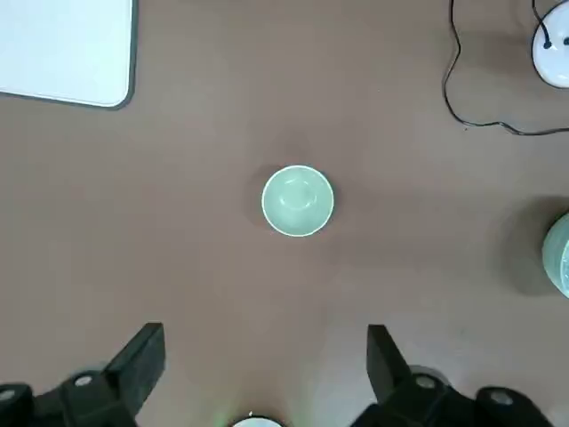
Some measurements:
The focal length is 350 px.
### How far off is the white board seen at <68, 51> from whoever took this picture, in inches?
22.2 inches

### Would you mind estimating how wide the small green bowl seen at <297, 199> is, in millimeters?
124 millimeters

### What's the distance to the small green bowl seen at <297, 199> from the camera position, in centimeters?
61.5 centimeters

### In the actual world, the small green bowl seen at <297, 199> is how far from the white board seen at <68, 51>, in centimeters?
45.3 centimeters

